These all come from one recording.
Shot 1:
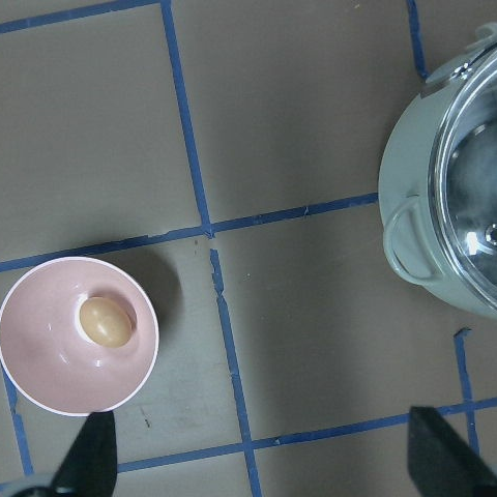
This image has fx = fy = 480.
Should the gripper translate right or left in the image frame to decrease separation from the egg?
left
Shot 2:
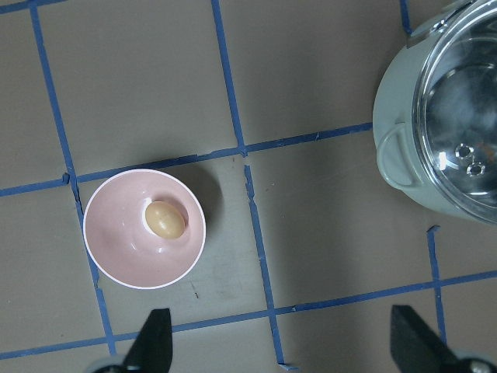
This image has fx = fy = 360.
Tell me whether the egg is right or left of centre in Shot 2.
left
